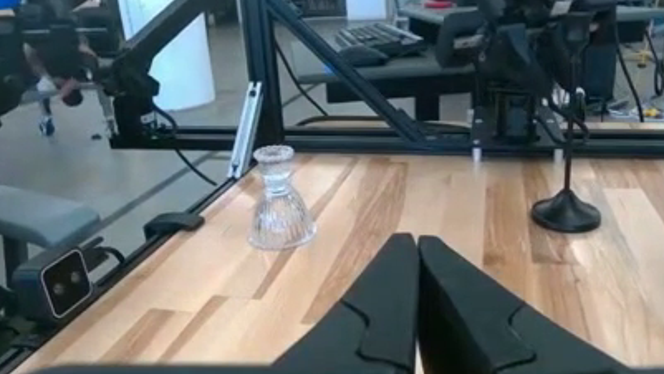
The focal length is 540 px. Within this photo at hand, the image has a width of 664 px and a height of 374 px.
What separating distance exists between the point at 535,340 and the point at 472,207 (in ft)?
1.772

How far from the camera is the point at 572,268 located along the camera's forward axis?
0.456 meters

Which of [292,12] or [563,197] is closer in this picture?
[563,197]

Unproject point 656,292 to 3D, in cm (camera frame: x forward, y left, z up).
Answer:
(41.4, -25.7, -8.3)

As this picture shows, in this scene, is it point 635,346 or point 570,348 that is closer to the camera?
point 570,348

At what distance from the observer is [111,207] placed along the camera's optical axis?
8.043ft

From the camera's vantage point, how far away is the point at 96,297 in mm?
474

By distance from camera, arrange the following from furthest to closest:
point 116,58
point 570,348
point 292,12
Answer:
point 116,58 → point 292,12 → point 570,348

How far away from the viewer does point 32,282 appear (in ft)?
1.371

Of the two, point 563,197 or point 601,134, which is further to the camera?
point 601,134

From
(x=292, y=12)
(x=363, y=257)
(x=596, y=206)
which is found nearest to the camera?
(x=363, y=257)

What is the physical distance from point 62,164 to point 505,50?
9.974 ft

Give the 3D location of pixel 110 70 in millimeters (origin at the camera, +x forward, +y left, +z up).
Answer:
(830, 333, 177)

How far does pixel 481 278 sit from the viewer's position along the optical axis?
8.1 centimetres

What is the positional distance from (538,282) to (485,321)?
1.339 ft

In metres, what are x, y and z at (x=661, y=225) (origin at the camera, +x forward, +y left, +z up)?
(0.510, -0.323, -0.038)

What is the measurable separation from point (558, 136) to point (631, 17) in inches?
19.82

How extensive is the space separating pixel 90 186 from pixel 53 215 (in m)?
2.106

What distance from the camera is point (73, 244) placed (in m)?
0.459

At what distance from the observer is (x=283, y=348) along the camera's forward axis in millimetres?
393

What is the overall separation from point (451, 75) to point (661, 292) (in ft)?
2.193

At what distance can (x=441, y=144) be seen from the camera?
753mm

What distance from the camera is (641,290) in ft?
1.373
